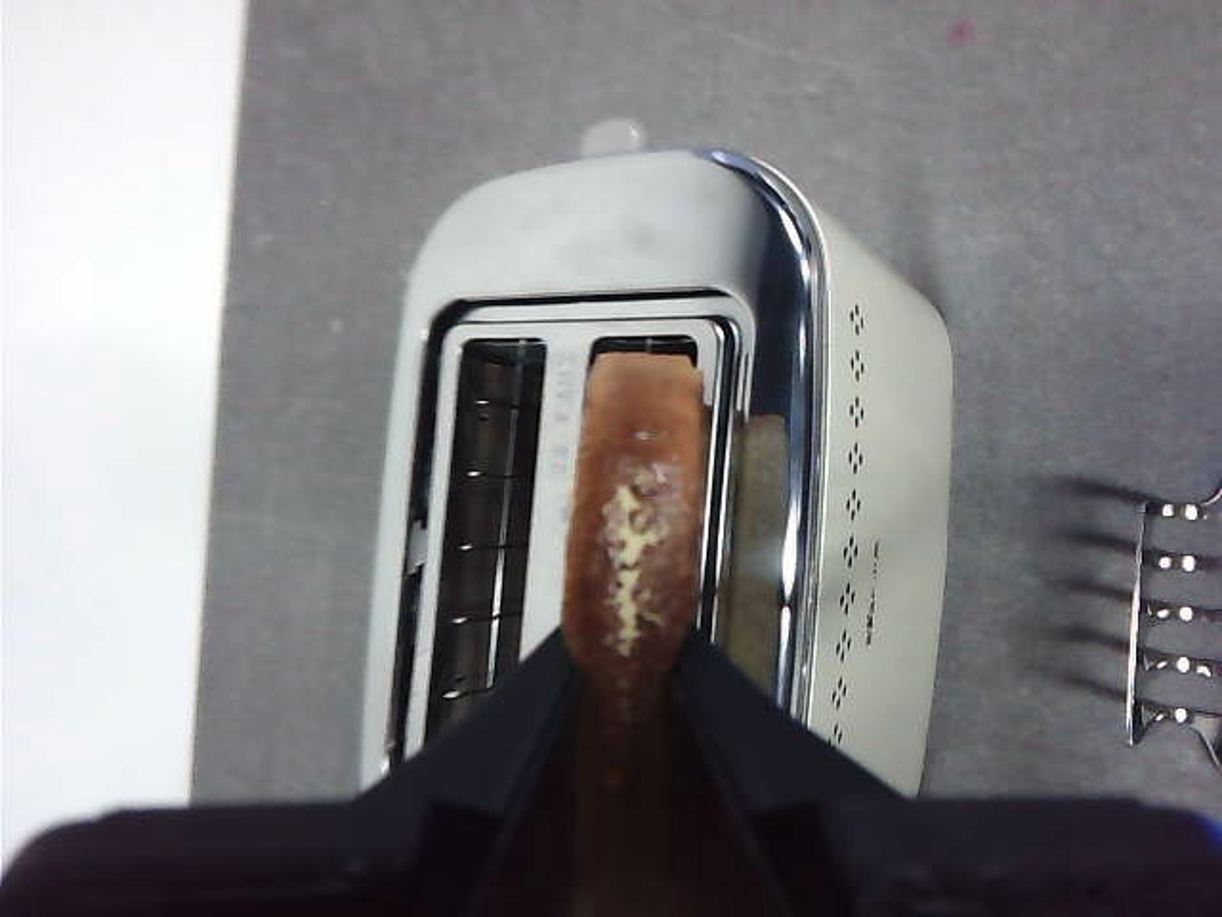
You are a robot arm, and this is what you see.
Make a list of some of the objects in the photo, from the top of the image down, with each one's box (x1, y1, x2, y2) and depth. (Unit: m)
1. cream toaster: [361, 149, 951, 793]; 0.232 m
2. metal rack: [1127, 483, 1222, 772]; 0.334 m

